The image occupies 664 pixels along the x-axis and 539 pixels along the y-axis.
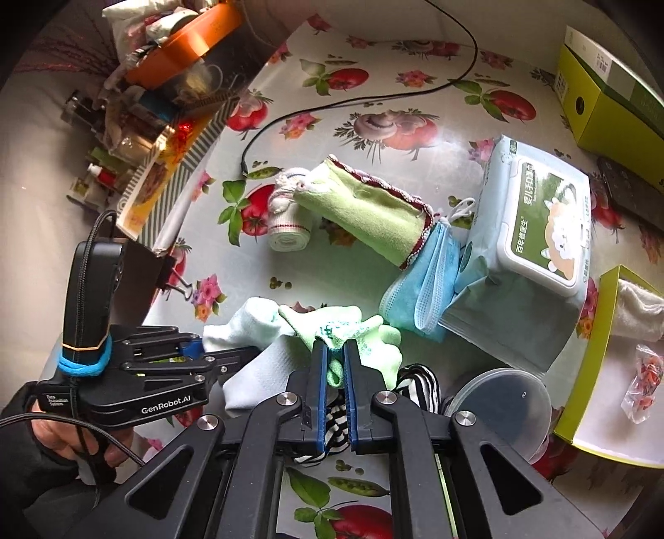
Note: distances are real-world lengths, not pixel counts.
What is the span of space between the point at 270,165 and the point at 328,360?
268mm

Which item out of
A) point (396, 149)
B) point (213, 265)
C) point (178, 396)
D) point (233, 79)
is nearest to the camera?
point (178, 396)

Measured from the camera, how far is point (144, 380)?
0.112 m

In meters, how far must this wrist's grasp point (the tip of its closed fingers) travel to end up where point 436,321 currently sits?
0.078

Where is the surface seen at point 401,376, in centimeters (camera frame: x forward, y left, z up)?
(16.8, -4.9, -6.7)

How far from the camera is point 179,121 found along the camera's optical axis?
45.9cm

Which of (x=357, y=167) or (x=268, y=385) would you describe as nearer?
(x=268, y=385)

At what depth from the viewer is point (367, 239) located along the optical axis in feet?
0.622

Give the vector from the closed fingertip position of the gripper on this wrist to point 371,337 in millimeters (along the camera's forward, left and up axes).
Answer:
(11, -21, 5)

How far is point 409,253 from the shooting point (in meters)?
0.181

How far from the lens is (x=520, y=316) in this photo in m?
0.129

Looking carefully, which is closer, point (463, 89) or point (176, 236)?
point (463, 89)

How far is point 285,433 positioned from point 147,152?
0.693 m

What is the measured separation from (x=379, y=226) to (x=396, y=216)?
1.7cm

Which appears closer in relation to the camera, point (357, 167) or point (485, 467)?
point (485, 467)

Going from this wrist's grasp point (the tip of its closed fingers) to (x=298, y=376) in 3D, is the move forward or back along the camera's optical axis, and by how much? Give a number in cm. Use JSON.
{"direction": "back", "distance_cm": 3.3}

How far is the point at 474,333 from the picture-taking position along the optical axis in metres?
0.151

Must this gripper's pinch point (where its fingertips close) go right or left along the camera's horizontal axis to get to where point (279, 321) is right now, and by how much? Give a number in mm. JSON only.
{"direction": "left", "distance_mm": 38}

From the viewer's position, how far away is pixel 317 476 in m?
0.183

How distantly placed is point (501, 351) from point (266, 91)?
440 millimetres

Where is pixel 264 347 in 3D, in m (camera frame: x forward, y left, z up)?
(0.187, 0.052, -0.050)

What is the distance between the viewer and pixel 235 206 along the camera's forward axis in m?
0.297

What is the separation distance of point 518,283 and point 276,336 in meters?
0.167

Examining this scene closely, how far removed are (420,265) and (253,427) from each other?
15.4 centimetres

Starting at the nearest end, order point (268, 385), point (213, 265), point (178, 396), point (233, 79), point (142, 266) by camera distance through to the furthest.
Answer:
1. point (178, 396)
2. point (268, 385)
3. point (213, 265)
4. point (142, 266)
5. point (233, 79)

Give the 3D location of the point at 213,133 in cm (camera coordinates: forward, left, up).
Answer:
(36.6, 21.2, 26.6)

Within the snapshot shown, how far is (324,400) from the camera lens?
0.271ft
